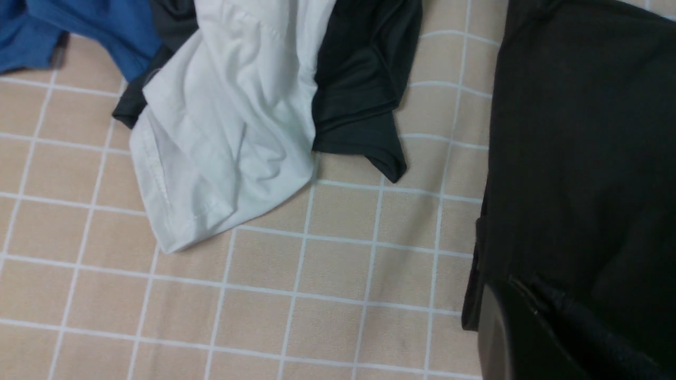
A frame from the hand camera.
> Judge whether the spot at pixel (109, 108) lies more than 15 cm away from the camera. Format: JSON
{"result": true}
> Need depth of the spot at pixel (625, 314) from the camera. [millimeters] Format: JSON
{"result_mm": 320}
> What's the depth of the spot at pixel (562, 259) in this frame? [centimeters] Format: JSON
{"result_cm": 32.9}
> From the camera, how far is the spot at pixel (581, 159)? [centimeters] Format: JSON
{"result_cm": 34.5}
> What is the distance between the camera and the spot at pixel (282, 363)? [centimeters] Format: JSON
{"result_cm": 30.8}
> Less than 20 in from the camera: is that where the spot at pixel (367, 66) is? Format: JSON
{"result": true}
